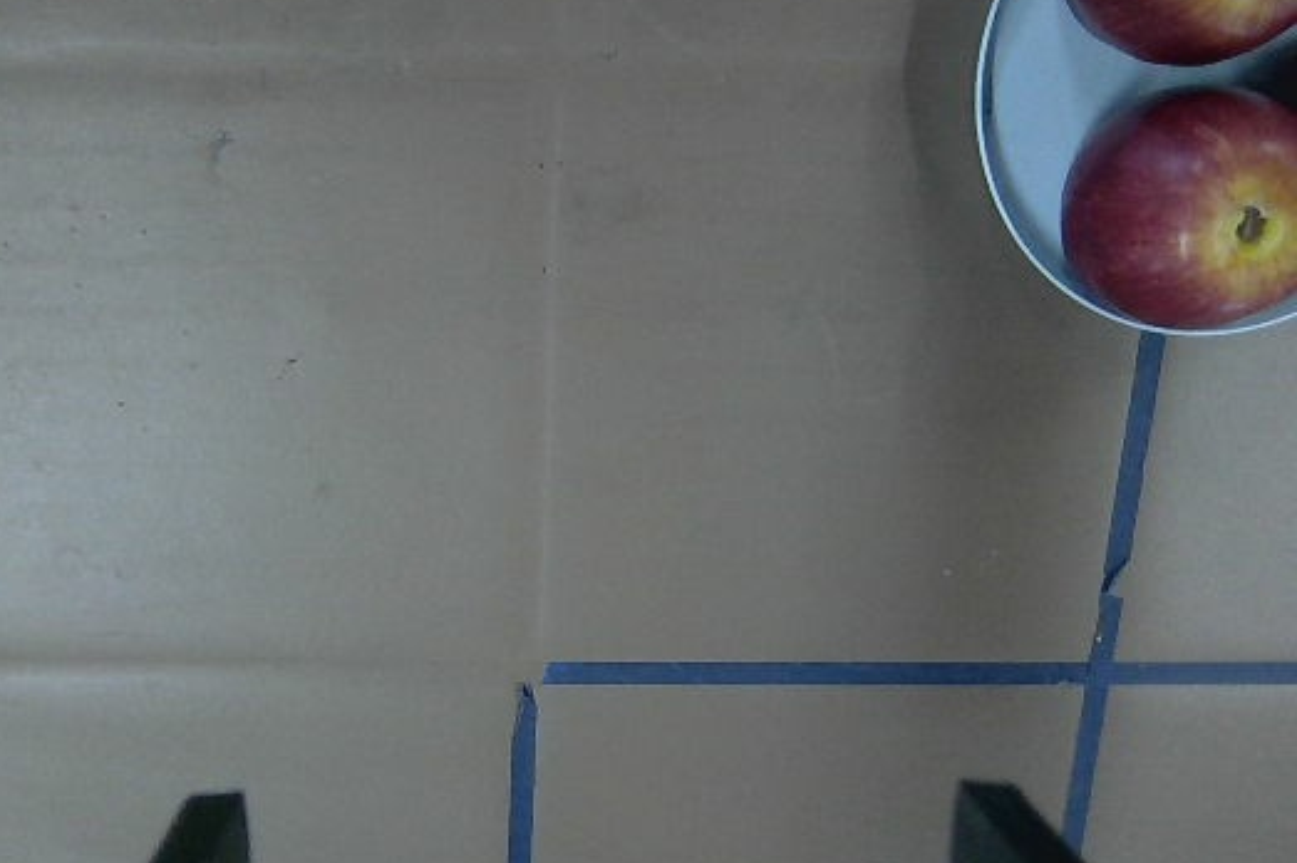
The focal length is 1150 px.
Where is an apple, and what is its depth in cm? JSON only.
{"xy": [1179, 219], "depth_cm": 36.3}
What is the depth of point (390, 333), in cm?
43.3
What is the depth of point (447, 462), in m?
0.45
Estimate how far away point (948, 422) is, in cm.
44.8
